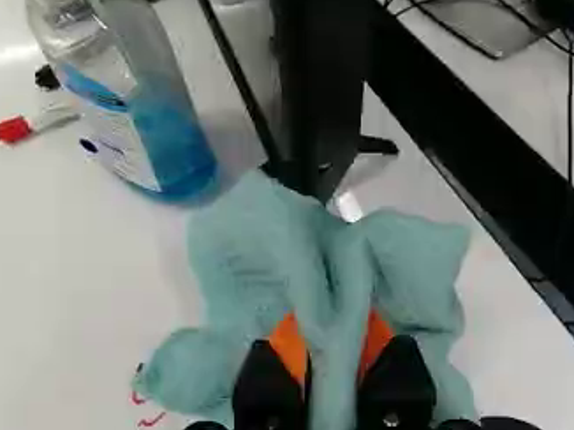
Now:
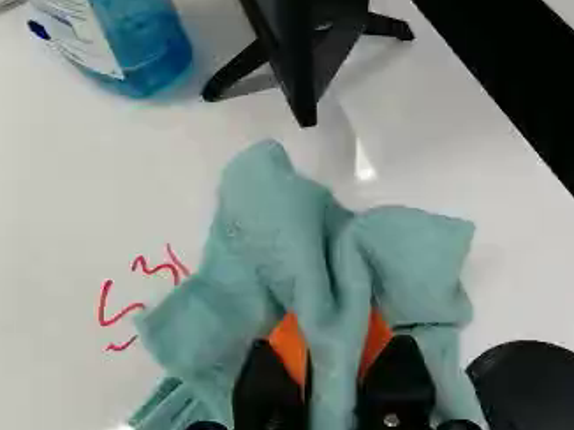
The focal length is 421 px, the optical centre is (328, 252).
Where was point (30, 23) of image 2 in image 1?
[82, 141]
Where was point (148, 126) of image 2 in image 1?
[177, 226]
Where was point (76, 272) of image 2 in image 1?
[112, 353]
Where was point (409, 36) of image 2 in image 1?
[395, 150]
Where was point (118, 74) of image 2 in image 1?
[156, 187]
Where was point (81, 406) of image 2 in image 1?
out of view
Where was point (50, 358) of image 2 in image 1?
out of view
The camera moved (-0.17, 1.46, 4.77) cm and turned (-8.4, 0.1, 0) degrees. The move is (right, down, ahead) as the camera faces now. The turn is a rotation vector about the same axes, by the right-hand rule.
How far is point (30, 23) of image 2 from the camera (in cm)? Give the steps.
Same point in image 1: (82, 141)
Lens distortion: small
Without the rotation = (82, 141) rotated by (8.4, -0.1, 0) degrees = (68, 72)
Disparity in y = 72 - 23 = 49 px
Pixels from centre = 72 - 252 = -180 px
Depth = (focal length · move down - pixels from centre · move ahead) / disparity = (421 · 1.46 - (-180) · 4.77) / 49 = (614.66 - (-858.6)) / 49 = 1473.26 / 49 = 30.1 cm
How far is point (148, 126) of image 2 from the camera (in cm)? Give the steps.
Same point in image 1: (177, 226)
Lens distortion: small
Without the rotation = (177, 226) rotated by (8.4, -0.1, 0) degrees = (173, 163)
Disparity in y = 163 - 126 = 37 px
Pixels from centre = 163 - 252 = -89 px
Depth = (focal length · move down - pixels from centre · move ahead) / disparity = (421 · 1.46 - (-89) · 4.77) / 37 = (614.66 - (-424.53)) / 37 = 1039.19 / 37 = 28.1 cm
